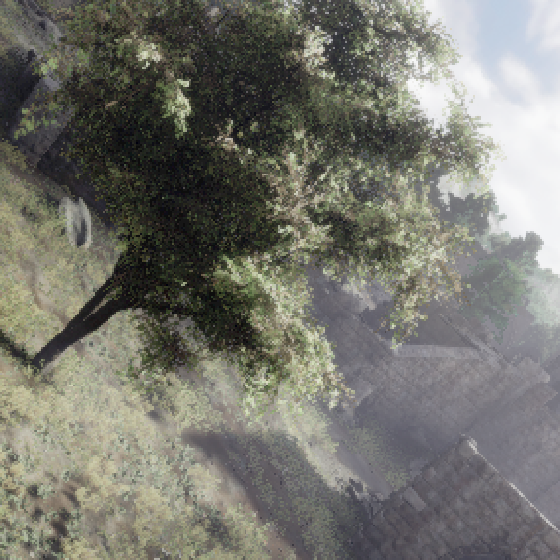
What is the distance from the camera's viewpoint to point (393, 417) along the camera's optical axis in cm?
3523

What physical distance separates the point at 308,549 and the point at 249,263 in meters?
10.2

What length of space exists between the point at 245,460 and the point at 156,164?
9852 mm

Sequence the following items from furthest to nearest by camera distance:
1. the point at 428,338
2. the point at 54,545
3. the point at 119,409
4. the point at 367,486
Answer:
the point at 428,338 → the point at 367,486 → the point at 119,409 → the point at 54,545

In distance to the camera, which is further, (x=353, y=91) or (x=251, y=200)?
(x=353, y=91)

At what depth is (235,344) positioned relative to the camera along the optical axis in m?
9.53

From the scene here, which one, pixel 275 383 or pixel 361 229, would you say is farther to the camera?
pixel 361 229

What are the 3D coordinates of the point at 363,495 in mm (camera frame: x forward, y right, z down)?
(24648, 3216, 8598)

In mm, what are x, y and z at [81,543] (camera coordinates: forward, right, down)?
(10102, -3418, 4556)

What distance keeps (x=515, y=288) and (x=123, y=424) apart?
40.8 metres

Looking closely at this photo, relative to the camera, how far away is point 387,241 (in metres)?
11.0

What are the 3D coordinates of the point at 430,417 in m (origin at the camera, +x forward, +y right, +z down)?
(36.39, 8.34, 7.94)

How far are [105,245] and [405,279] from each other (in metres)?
14.6

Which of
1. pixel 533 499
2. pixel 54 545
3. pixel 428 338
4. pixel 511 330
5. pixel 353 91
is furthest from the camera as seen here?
pixel 511 330

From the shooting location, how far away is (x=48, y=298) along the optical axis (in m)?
16.0

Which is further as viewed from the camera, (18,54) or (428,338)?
(428,338)

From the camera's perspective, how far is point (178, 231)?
9732 millimetres

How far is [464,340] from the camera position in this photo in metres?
38.6

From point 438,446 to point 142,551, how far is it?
1155 inches

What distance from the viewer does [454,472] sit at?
18735 millimetres

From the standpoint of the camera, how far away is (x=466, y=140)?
10753 millimetres

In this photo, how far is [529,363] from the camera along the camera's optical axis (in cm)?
3796

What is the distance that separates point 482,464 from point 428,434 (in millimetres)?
19017
